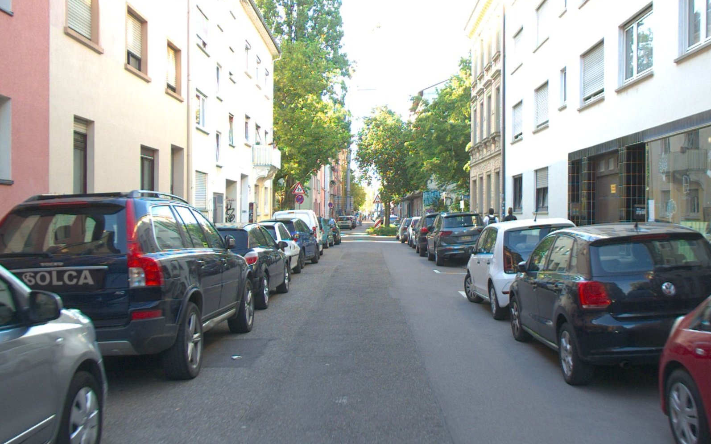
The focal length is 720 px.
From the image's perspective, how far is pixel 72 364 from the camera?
4.23 metres

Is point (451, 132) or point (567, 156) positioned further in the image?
point (451, 132)

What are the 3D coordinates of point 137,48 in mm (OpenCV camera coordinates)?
(-5779, -4392, 19297)

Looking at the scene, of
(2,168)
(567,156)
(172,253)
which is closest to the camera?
(172,253)

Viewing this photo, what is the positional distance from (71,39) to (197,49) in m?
10.5

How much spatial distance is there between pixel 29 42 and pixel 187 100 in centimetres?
1100

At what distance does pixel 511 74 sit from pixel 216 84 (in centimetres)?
1196

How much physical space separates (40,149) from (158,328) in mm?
8420

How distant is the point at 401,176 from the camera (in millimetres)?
59478

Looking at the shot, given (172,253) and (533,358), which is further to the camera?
(533,358)

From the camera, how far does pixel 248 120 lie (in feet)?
121

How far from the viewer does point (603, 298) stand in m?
6.50

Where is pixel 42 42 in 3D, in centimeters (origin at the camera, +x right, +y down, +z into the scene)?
(-573, -315, 1340)

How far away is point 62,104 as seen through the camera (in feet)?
47.1

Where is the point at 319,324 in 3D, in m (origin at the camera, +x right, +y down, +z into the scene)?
(-0.51, 1.38, 10.20)

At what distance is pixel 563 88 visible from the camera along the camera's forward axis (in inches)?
860

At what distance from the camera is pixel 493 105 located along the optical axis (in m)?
33.8

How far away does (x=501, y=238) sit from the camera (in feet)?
36.8

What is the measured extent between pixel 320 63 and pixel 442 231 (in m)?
29.4

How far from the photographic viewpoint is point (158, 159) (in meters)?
21.0

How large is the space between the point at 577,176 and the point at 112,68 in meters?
12.9

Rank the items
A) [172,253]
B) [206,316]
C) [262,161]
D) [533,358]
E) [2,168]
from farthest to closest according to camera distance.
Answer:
[262,161], [2,168], [533,358], [206,316], [172,253]

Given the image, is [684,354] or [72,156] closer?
[684,354]
